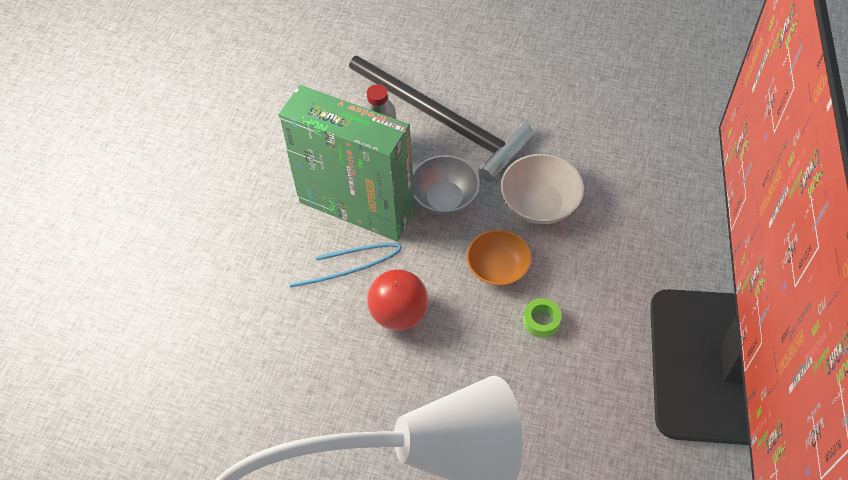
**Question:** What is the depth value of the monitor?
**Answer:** 3.5 feet

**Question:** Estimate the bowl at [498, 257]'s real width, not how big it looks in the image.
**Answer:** 0.3 feet

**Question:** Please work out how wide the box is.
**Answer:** 0.6 feet

